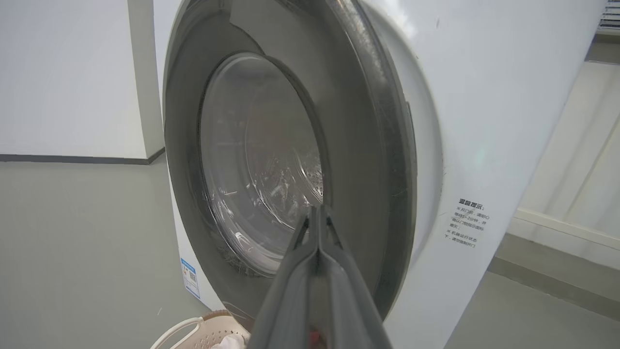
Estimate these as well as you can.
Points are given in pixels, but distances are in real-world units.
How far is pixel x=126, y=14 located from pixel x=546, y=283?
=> around 241.3 cm
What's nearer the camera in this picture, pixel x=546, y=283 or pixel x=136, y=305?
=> pixel x=136, y=305
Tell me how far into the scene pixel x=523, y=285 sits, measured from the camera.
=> around 87.4 cm
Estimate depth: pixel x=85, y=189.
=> around 115.8 cm
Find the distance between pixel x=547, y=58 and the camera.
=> around 16.7 cm
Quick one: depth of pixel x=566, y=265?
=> around 90.0 cm
